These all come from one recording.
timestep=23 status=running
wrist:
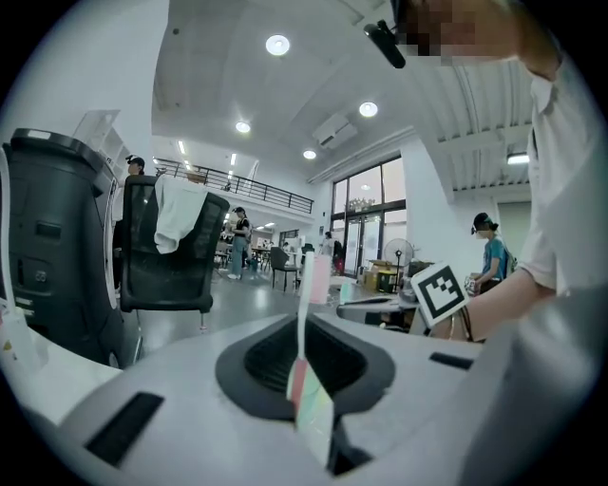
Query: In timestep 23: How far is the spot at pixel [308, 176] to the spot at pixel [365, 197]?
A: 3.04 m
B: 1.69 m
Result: A
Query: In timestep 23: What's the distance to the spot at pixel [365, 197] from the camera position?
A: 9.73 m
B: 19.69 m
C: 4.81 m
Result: C
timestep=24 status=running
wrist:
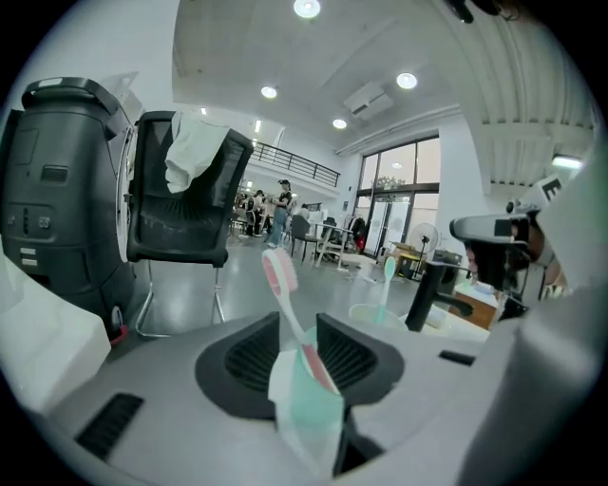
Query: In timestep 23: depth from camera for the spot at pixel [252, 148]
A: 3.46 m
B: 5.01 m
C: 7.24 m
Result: B
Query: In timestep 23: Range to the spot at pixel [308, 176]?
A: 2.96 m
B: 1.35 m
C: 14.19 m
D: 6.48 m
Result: D
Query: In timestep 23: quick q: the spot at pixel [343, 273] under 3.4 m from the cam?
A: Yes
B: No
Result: B
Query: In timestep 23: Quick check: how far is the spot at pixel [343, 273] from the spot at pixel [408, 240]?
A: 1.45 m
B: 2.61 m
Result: B
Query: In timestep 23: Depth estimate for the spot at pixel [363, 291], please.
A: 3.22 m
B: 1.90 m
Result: A
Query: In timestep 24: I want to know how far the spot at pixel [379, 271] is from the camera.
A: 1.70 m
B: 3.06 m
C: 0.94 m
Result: B
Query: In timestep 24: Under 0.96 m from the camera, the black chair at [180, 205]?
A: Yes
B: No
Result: A
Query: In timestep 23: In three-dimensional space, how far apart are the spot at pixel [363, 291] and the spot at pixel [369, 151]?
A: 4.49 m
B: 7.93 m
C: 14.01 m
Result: A
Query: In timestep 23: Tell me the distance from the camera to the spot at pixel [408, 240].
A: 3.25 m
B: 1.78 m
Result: A
